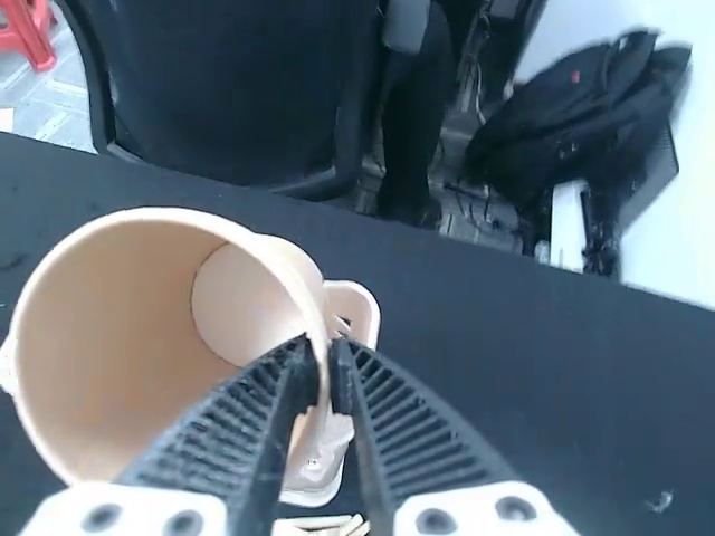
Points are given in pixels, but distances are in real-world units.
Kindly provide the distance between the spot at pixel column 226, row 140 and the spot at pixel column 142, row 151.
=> 5.2 inches.
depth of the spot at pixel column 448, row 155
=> 42.5 inches.
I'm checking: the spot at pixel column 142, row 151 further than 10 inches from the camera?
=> Yes.
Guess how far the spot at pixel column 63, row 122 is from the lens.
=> 48.6 inches.
